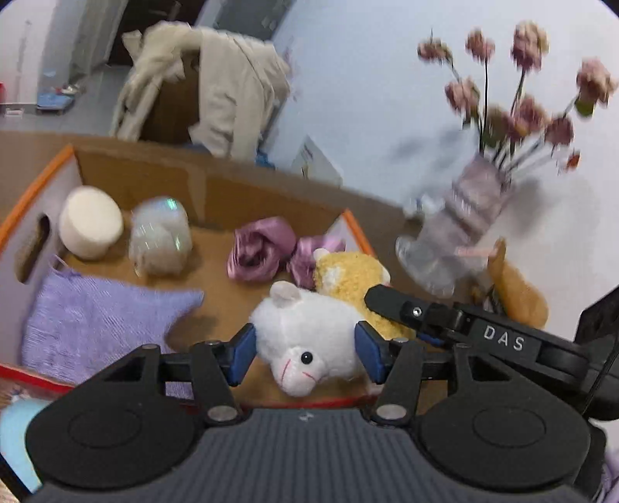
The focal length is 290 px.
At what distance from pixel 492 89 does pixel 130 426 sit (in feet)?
3.032

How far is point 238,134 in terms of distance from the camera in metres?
0.867

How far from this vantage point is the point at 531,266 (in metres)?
0.514

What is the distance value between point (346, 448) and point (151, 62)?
97.7cm

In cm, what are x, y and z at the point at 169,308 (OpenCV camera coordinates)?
(-9.3, 3.4, 17.3)

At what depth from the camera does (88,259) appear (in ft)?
0.678

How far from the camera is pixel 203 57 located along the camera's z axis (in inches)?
27.54

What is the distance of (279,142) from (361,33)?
83.5cm

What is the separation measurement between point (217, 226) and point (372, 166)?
2.659ft

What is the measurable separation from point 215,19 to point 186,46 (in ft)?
11.664

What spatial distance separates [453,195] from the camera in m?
0.580

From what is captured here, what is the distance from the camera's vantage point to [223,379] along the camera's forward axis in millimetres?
76

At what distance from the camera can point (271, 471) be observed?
0.041m

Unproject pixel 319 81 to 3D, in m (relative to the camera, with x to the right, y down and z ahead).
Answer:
(0.054, -0.966, 1.375)

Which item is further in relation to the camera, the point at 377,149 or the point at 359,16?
the point at 359,16

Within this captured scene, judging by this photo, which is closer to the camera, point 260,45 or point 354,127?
point 260,45

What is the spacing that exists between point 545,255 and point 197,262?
2.209 ft

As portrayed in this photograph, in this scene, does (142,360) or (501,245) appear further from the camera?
(501,245)

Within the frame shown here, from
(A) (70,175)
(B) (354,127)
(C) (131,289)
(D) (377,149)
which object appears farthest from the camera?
(B) (354,127)

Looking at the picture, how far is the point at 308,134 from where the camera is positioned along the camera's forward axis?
141.6 centimetres

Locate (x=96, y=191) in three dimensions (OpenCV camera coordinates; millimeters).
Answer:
(-196, -61, 208)

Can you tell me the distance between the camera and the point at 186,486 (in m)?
0.034

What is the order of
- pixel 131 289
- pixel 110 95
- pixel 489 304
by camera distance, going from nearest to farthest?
pixel 131 289 → pixel 489 304 → pixel 110 95
